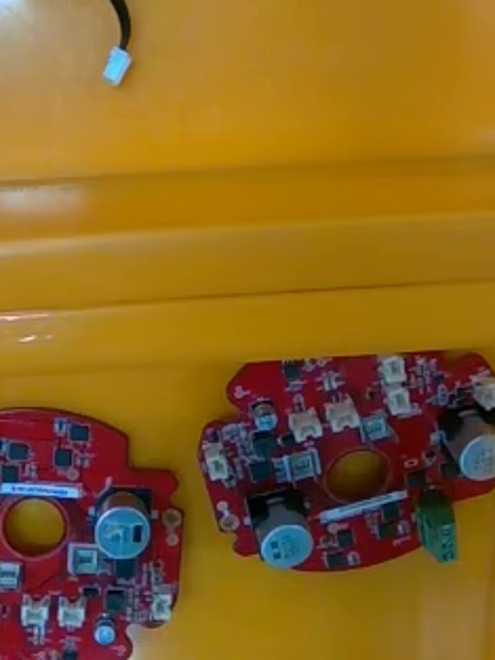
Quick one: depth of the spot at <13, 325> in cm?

Approximately 17.4 centimeters.

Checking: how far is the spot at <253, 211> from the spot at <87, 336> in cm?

roughly 4.6 centimeters

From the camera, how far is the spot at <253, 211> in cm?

Depth: 18.5 centimeters.

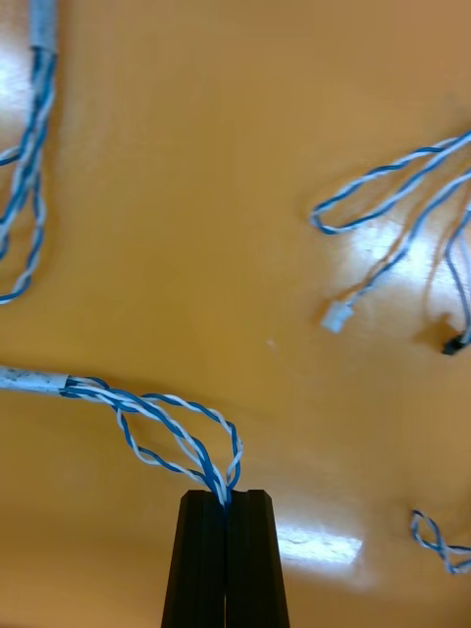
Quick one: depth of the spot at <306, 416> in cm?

Approximately 12.4 centimeters.

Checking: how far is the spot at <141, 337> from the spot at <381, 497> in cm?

roughly 10.2 centimeters

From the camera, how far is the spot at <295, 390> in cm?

Depth: 12.1 centimeters.

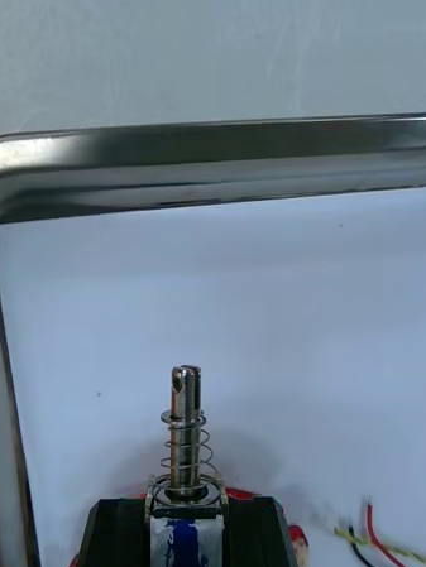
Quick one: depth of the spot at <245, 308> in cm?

Approximately 18.5 centimeters.

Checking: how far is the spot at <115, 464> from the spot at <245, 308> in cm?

roughly 7.5 centimeters

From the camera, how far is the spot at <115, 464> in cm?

Depth: 18.2 centimeters.

